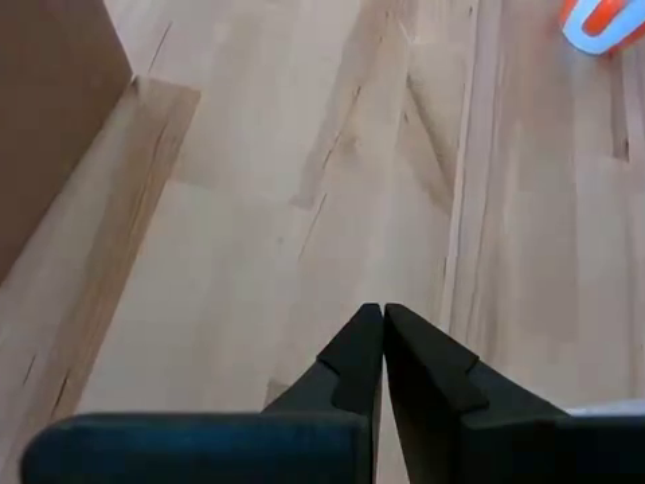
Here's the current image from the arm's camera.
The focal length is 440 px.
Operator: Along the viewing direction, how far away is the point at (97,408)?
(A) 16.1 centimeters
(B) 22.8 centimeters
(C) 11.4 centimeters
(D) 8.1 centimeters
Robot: (B)
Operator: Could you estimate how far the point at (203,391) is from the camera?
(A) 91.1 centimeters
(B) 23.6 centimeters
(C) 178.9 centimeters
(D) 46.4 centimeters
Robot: (B)
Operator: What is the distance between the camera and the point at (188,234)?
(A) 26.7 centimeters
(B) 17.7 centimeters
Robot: (A)
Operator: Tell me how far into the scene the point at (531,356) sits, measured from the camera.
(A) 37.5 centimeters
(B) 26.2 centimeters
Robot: (B)
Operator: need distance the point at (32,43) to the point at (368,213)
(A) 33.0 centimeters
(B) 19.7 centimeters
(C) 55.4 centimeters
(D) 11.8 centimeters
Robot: (B)
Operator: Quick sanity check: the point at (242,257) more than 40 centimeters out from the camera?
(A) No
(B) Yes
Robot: (A)
